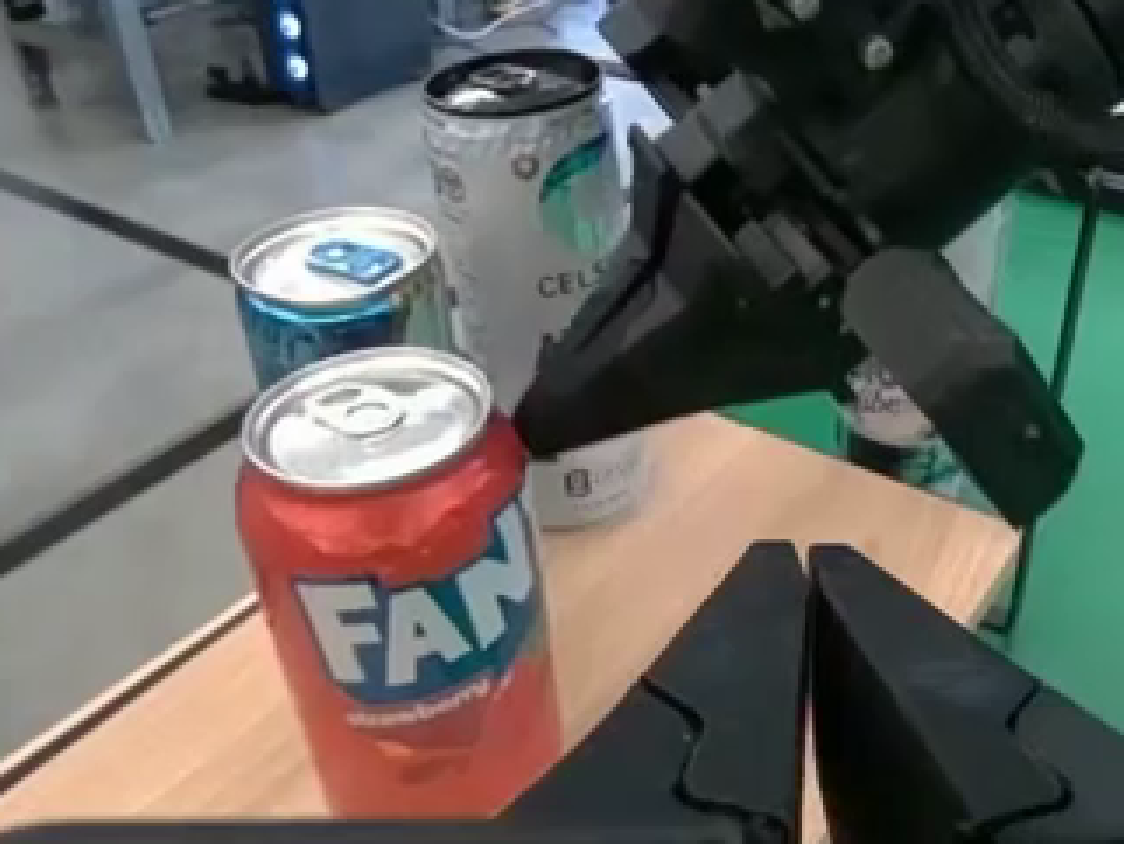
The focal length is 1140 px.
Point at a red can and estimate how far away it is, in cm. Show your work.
Pixel: (383, 474)
Edges: (263, 604), (538, 567)
Size in the image = √((538 - 263)² + (604 - 567)²) = 277 px
True size ≈ 6.2 cm
Depth = focal length · true size / size in the image = 1140 · 6.2 / 277 = 25.5 cm
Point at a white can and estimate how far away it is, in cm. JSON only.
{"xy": [898, 443], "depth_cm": 44.6}
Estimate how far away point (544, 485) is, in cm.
39.9
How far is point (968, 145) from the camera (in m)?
0.247
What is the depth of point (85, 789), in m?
0.320
